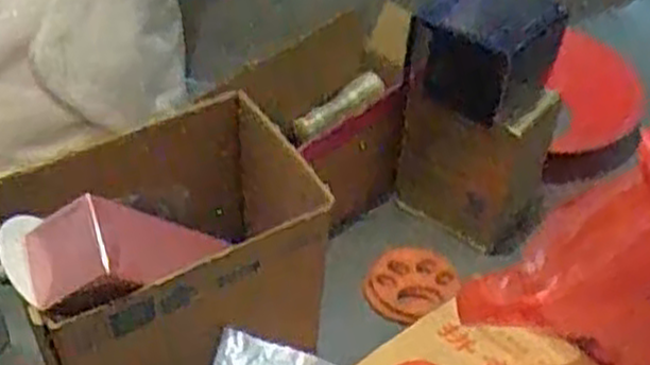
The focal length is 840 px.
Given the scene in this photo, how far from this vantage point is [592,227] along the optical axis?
1.326 ft

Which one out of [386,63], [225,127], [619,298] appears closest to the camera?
[619,298]

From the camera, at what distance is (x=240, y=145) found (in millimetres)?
513

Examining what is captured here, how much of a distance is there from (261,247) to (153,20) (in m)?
0.28

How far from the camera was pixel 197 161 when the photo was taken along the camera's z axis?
514mm

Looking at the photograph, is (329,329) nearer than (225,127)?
No

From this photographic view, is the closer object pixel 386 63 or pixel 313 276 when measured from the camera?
pixel 313 276

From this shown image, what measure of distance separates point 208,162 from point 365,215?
0.21m

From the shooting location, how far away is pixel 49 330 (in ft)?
1.30

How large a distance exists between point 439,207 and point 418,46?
0.464 ft

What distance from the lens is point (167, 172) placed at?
517mm

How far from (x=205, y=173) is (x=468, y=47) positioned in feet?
0.74

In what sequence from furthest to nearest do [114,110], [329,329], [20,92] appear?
[329,329] > [114,110] > [20,92]

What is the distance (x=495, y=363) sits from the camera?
583 millimetres

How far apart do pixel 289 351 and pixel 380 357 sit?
12.0 cm

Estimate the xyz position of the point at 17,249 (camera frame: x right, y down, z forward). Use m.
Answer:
(-0.152, 0.033, 0.398)

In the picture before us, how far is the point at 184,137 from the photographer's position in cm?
49.5

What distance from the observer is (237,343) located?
0.47 meters

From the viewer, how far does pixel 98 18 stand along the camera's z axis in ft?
2.04

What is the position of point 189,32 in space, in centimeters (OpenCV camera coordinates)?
(-17.8, -19.8, 110.0)

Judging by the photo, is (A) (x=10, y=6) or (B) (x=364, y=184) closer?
(A) (x=10, y=6)

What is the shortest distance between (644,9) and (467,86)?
2.057 ft

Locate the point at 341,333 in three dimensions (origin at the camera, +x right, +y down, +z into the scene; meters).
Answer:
(0.014, 0.129, 0.712)
